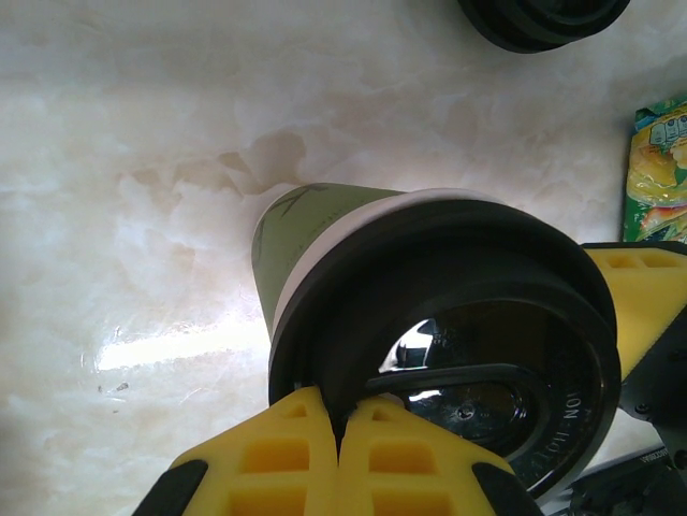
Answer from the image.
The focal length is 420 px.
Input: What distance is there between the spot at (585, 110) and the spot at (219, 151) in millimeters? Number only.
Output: 215
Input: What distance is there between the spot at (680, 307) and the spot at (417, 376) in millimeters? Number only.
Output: 108
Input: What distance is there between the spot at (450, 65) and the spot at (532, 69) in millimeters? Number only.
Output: 53
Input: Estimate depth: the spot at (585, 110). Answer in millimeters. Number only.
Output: 250
